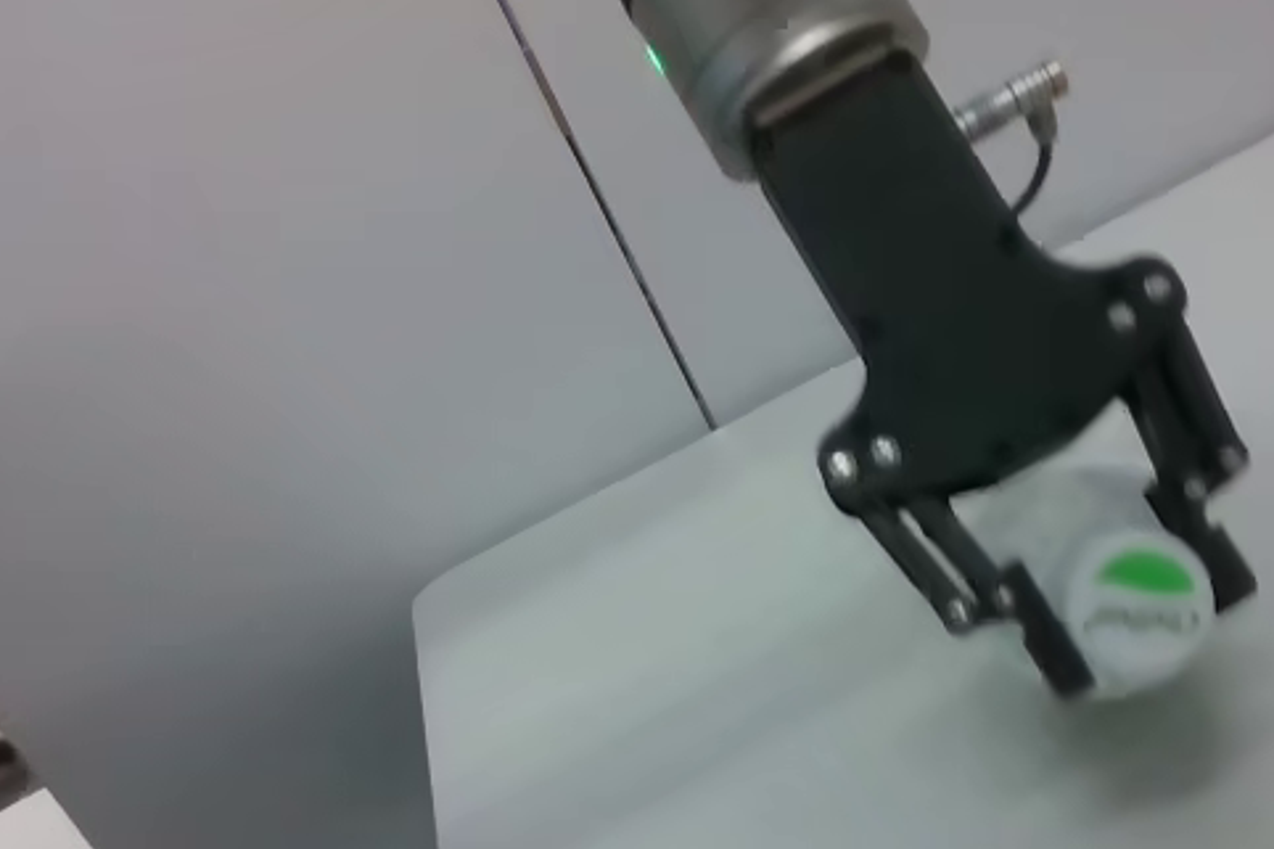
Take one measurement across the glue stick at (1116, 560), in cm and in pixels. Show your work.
Actual size ≈ 3.3 cm
Edge pixels: (1052, 608), (1163, 526)
Apparent size = √((1163 − 1052)² + (608 − 526)²) = 138 px
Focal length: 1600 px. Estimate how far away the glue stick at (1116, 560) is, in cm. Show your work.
Distance = focal length × actual size / apparent size = 1600 × 3.3 / 138 = 38.3 cm
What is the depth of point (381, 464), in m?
0.822
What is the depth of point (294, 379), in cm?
79.4
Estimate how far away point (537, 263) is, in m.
0.816
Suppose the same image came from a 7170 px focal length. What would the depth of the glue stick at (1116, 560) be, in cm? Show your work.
Distance = focal length × actual size / apparent size = 7170 × 3.3 / 138 = 171.5 cm
